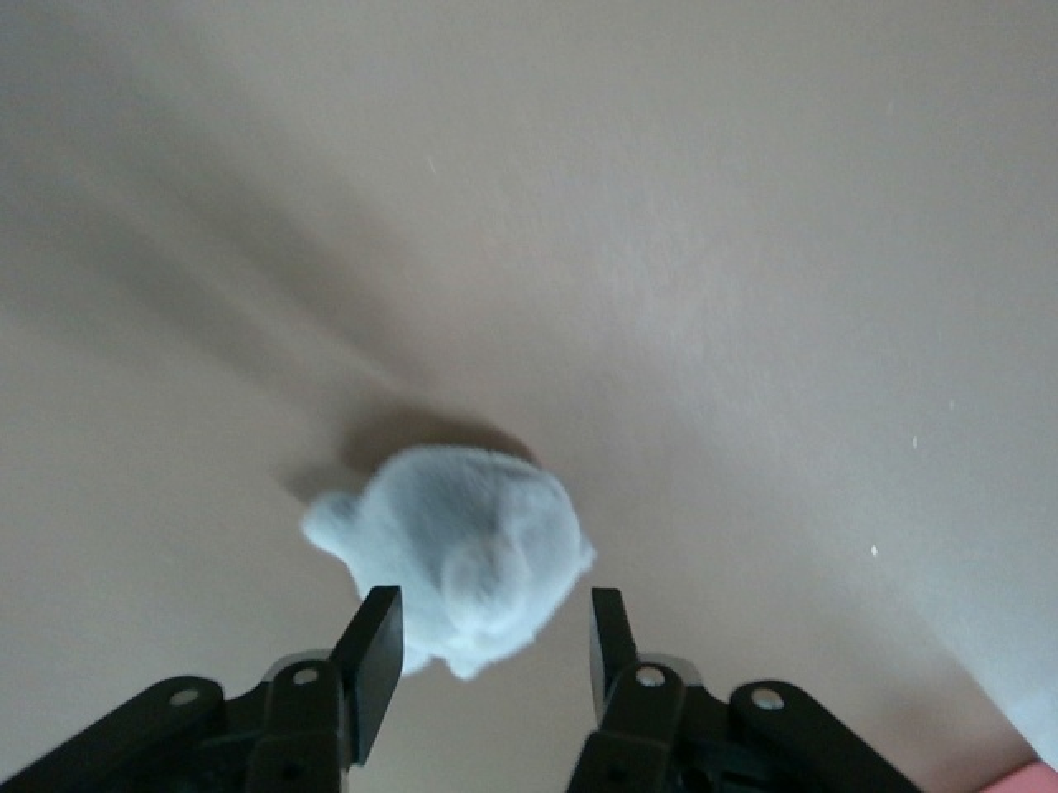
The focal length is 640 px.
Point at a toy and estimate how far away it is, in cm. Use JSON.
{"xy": [465, 554], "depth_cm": 21.2}
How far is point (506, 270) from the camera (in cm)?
24.0
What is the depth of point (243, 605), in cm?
28.5
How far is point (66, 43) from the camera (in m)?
0.190
